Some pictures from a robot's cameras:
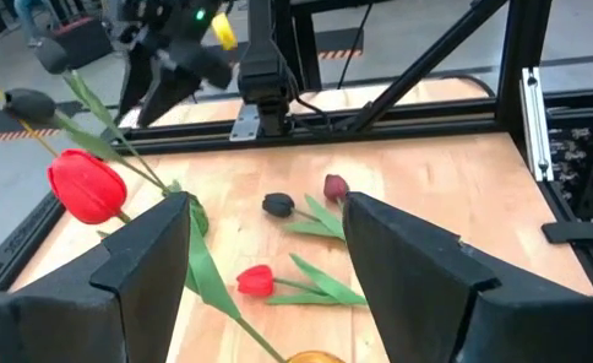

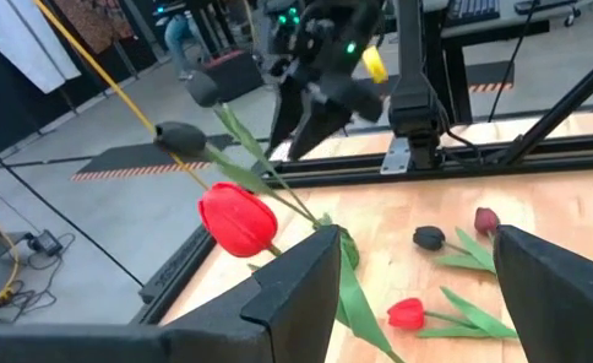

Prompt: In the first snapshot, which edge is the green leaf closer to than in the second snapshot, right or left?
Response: left

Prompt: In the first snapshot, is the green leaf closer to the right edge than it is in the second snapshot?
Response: no

